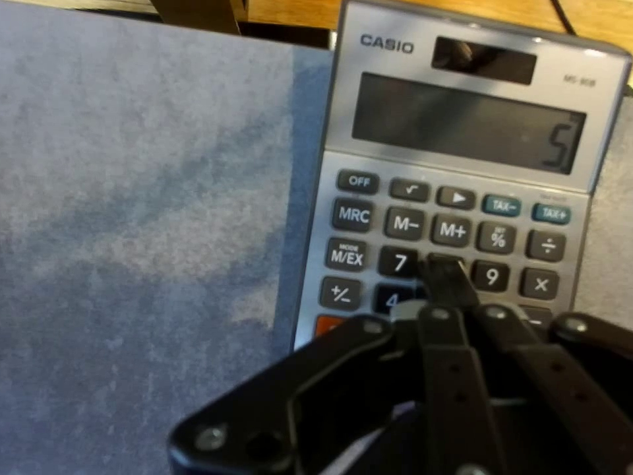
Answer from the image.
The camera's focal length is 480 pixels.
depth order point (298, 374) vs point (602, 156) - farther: point (602, 156)
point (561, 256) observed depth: 6.8 inches
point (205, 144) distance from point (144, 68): 1.4 inches
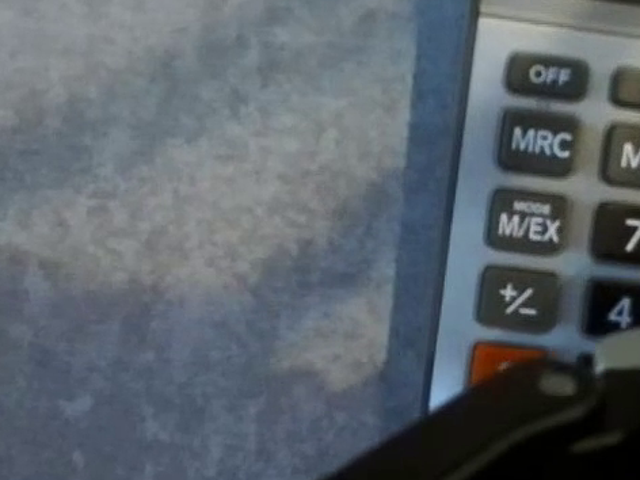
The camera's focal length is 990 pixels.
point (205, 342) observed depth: 7.8 inches
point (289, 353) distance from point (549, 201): 2.3 inches
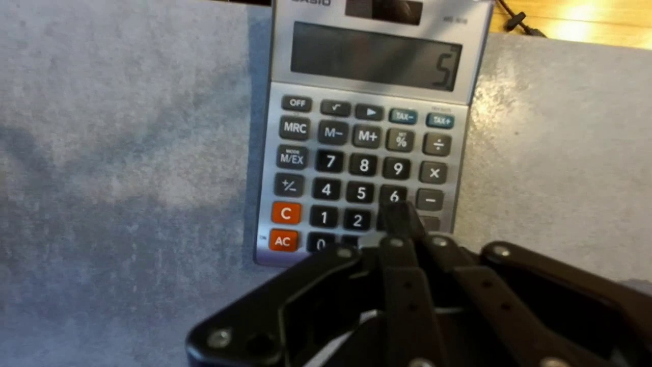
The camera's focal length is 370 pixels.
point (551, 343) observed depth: 2.9 inches
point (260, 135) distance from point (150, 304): 4.2 inches
